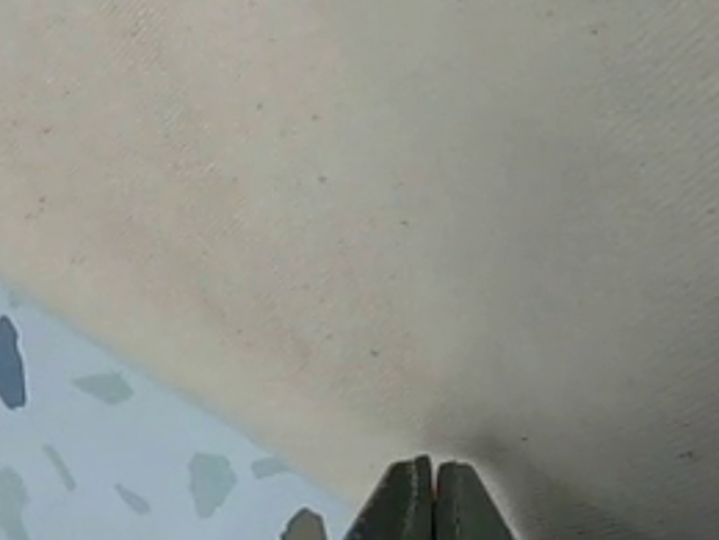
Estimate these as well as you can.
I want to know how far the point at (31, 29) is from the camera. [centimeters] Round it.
17 cm.
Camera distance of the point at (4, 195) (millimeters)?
187 mm.
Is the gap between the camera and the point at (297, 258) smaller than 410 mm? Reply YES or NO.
YES.
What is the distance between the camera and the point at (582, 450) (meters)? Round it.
0.15 m.
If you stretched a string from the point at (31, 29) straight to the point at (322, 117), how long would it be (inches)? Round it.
2 in.
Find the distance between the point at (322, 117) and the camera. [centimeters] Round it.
16 cm.
